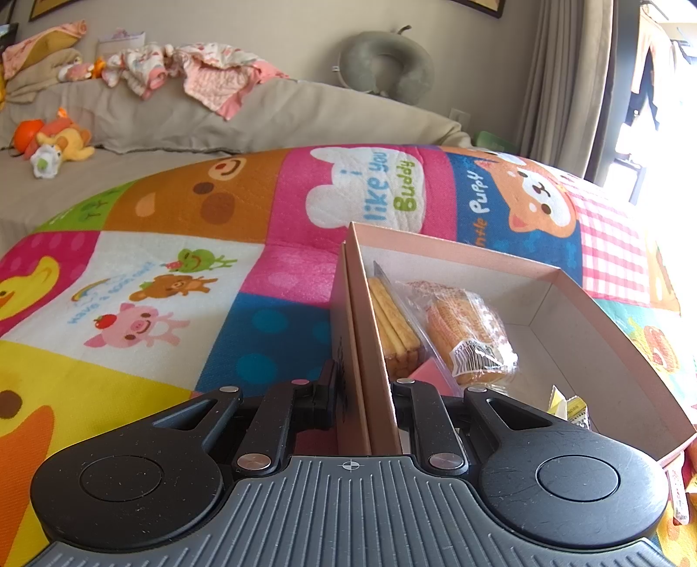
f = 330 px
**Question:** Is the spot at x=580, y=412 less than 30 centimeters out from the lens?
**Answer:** yes

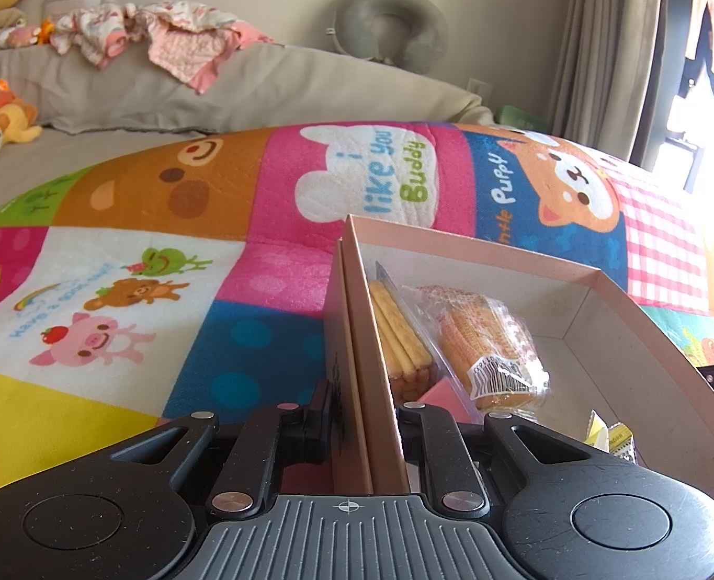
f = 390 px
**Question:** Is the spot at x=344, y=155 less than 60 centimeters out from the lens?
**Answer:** yes

